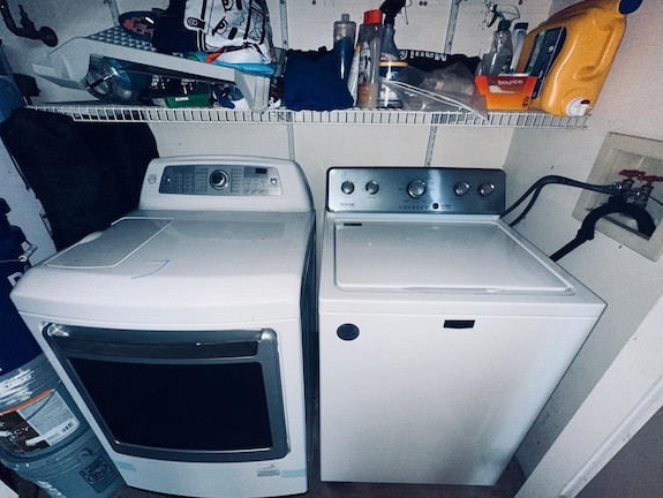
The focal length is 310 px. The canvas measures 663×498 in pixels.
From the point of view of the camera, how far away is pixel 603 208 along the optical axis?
93 centimetres

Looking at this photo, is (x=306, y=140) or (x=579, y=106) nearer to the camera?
(x=579, y=106)

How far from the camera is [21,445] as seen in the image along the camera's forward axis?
1.05 metres

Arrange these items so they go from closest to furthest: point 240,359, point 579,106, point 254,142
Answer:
point 240,359 → point 579,106 → point 254,142

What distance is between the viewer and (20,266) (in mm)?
991

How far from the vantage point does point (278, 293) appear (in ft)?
2.49

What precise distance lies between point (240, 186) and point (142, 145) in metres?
0.52

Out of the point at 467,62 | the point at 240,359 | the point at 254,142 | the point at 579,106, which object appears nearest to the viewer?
the point at 240,359

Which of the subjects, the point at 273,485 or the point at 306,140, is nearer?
the point at 273,485

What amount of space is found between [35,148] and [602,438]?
190 centimetres

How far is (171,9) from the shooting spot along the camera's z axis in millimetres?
999

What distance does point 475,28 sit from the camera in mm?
1347

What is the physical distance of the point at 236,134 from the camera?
1530 mm

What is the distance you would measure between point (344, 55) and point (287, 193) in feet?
1.80

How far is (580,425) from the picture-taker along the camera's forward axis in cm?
90

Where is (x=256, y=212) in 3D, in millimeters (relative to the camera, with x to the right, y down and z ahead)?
(-314, -150, 1276)

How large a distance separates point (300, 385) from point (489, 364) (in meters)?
0.57

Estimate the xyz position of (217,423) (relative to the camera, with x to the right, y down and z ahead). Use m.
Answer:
(-0.38, 0.59, 1.00)

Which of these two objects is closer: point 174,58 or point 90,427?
point 174,58

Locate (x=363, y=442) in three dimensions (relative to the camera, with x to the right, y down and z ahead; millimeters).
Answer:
(121, 733, 1142)

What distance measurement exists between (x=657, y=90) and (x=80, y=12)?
6.74ft

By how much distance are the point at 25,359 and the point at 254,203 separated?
0.94 m

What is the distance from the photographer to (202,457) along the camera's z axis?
1089 mm
